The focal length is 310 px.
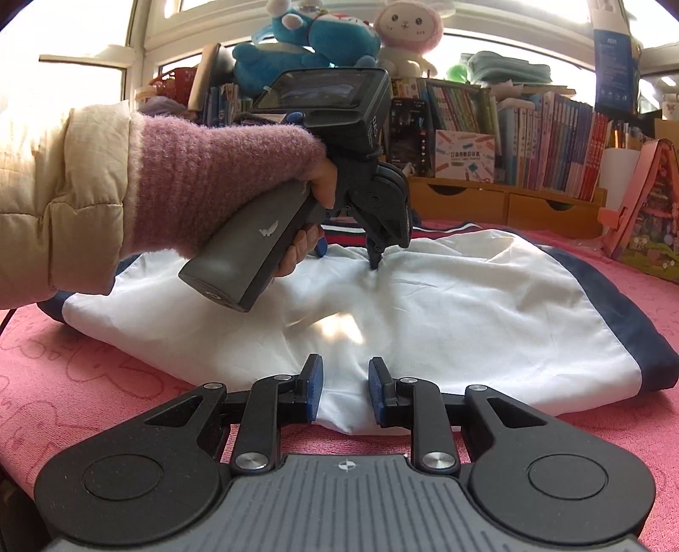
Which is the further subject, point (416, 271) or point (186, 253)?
point (416, 271)

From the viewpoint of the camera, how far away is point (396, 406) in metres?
0.091

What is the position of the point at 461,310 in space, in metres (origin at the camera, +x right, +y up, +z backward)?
(0.064, -0.009, -0.173)

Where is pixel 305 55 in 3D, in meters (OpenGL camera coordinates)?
(-0.082, 0.468, -0.499)

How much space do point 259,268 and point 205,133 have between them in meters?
0.074

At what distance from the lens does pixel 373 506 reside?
0.045 metres

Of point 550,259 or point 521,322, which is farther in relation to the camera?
point 550,259

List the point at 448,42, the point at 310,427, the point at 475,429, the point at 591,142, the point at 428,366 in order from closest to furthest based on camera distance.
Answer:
the point at 475,429
the point at 310,427
the point at 428,366
the point at 591,142
the point at 448,42

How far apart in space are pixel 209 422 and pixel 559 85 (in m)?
0.776

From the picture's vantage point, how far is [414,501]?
4.6 centimetres

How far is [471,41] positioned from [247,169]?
785 millimetres

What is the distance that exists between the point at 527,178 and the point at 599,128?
0.778ft

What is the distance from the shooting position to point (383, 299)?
0.191 m

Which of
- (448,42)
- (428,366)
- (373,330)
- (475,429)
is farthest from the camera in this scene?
(448,42)

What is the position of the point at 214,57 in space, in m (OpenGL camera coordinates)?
(-0.266, 0.475, -0.472)

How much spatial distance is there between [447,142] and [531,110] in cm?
19.8

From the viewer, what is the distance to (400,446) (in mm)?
119

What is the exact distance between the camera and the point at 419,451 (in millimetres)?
60

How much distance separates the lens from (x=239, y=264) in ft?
0.475

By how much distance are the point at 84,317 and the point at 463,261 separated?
0.256m

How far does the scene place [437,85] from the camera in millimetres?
527

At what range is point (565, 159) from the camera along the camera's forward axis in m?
0.508

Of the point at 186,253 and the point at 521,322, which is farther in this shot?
the point at 521,322
